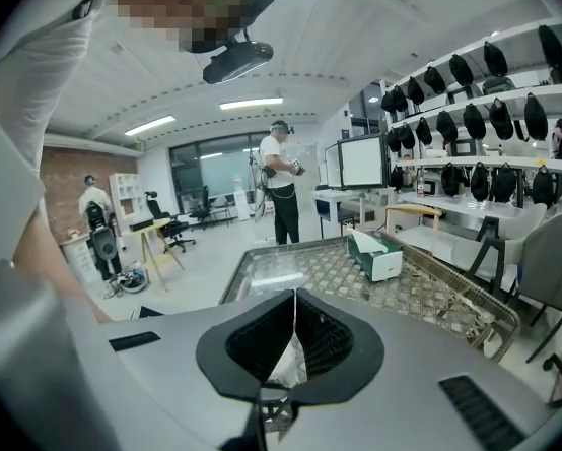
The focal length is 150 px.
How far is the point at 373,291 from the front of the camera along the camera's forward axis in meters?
0.322

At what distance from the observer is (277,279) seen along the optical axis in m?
0.462

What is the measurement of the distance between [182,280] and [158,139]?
4.423 m

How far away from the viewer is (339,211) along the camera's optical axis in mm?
1943

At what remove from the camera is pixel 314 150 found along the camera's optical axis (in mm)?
3991

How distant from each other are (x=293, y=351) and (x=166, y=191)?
17.184 feet

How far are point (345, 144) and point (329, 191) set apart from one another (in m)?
0.570

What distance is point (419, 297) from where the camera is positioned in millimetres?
252

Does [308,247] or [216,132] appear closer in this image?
[308,247]

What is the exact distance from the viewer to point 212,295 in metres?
1.420

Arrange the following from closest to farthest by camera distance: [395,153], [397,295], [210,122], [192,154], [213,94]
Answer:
[397,295], [395,153], [213,94], [210,122], [192,154]

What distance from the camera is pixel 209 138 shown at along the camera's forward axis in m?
3.929

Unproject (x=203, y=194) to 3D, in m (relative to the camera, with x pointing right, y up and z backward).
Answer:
(-2.128, 0.821, -3.937)

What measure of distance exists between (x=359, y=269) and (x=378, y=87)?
7182mm

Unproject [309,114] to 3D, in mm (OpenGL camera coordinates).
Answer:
(806, 3274, -3827)

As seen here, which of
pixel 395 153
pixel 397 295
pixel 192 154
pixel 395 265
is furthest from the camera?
pixel 192 154

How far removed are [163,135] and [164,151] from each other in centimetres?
49.5

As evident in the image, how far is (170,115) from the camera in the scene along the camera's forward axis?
222.5cm

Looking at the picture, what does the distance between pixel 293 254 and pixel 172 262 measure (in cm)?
237.3

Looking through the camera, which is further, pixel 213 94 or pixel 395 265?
pixel 213 94

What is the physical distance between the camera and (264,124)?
12.743ft

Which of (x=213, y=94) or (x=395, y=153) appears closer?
(x=395, y=153)

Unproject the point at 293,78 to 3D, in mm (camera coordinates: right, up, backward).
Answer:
(175, 2632, -2081)
